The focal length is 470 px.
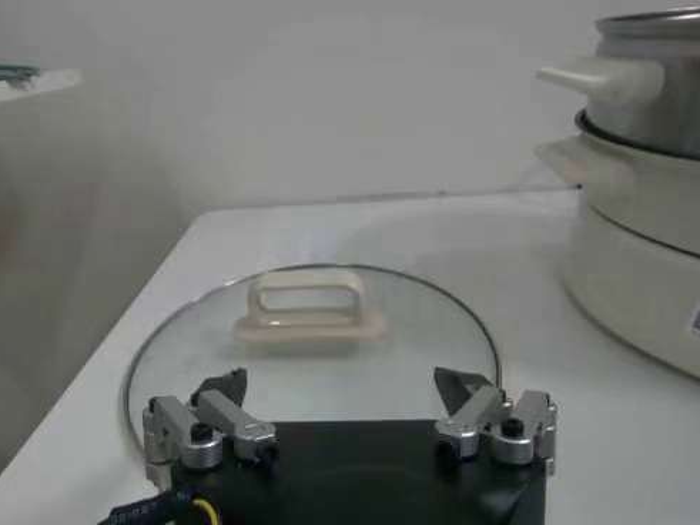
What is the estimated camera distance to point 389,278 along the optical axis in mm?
461

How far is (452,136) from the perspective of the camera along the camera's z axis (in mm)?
648

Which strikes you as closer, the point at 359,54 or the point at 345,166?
the point at 359,54

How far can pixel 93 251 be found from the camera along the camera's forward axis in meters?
0.71

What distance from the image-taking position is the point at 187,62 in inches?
23.80

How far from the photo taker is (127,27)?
23.05 inches

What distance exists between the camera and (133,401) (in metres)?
0.33

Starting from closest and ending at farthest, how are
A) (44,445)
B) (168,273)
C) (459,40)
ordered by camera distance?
(44,445) → (168,273) → (459,40)

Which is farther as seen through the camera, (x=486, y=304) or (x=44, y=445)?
(x=486, y=304)

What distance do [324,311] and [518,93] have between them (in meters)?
0.45

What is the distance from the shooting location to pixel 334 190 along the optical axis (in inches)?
26.74

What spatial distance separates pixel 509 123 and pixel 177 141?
17.99 inches

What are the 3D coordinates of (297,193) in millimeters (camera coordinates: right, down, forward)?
(-78, -100, 680)

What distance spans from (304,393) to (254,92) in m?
0.44

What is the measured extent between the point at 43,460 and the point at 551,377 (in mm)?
346

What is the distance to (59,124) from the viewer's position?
0.63 meters

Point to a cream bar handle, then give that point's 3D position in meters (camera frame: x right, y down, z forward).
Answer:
(302, 308), at (-0.036, 0.035, 0.348)

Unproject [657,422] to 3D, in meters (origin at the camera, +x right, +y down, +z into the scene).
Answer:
(0.189, 0.099, 0.299)
